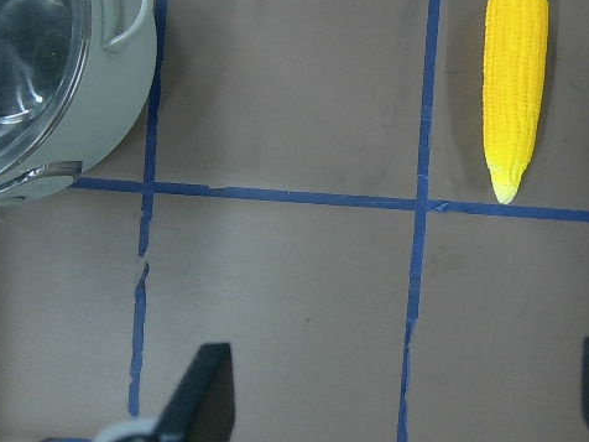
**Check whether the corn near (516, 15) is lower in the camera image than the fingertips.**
no

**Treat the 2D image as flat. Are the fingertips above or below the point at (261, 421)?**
above

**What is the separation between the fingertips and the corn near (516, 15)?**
14.4 in

